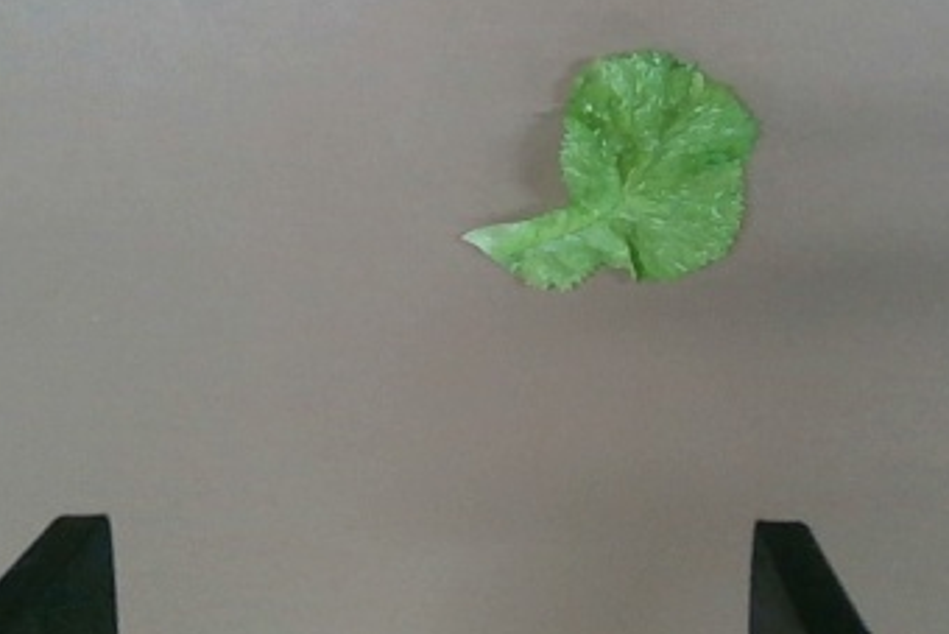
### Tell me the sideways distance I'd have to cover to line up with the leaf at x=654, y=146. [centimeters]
Right 9.4 cm

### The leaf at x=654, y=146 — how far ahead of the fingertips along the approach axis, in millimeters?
Approximately 435 mm

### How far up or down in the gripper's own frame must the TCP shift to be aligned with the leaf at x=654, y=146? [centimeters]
Up 3.9 cm

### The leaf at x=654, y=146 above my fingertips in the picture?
Yes

